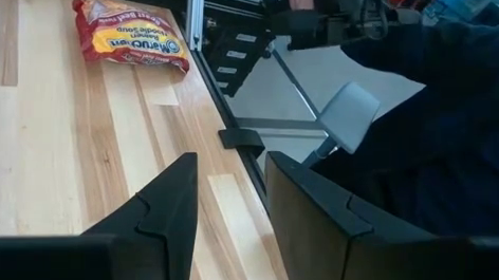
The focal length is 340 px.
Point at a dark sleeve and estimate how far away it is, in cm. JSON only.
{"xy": [437, 53], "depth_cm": 64.2}
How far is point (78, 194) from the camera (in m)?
0.288
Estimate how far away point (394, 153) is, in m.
0.717
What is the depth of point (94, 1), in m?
0.432
